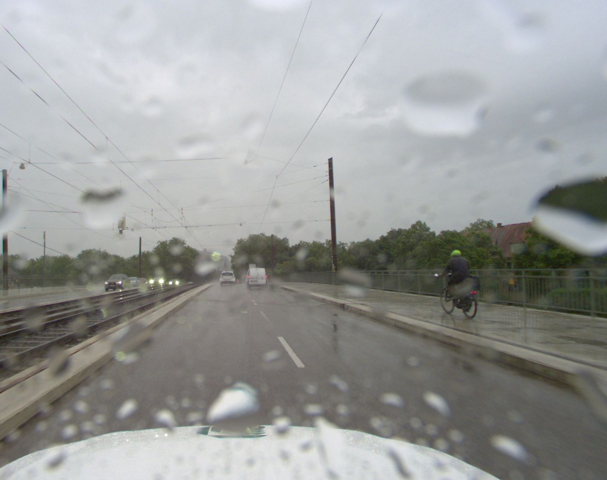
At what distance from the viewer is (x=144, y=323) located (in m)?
10.0

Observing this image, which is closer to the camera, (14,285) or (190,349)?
(190,349)

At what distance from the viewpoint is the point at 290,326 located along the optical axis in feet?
36.4

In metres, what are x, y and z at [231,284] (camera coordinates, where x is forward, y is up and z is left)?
(46.59, -4.98, 8.49)

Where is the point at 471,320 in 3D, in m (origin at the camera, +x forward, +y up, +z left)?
(11.43, -2.05, -4.07)

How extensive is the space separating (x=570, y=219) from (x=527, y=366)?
63661mm

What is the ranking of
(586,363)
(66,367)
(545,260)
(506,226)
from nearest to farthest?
(66,367)
(586,363)
(545,260)
(506,226)

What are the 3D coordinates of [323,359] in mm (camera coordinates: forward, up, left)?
(7161, -2010, -276)

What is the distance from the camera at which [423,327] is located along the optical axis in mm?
10242

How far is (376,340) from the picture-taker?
9232 millimetres

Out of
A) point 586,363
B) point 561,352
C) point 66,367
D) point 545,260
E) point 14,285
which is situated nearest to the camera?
point 66,367

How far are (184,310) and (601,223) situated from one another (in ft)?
212

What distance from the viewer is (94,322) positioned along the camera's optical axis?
37.1 feet

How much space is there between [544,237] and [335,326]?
2443 inches

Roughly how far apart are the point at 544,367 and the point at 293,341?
13.9 ft

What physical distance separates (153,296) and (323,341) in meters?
18.7

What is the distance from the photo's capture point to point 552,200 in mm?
66694

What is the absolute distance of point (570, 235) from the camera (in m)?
63.3

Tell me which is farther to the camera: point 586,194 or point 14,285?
point 586,194

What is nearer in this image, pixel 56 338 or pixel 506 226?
pixel 56 338

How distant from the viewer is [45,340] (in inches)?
331

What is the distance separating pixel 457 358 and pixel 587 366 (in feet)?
5.63

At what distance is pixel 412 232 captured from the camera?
81.3 m
